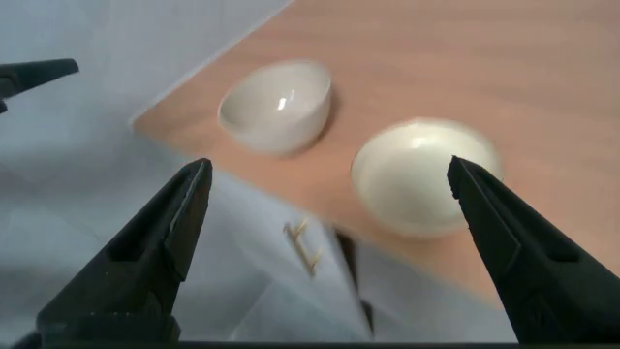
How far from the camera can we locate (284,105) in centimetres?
48.8

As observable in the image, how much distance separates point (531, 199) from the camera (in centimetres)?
29.2
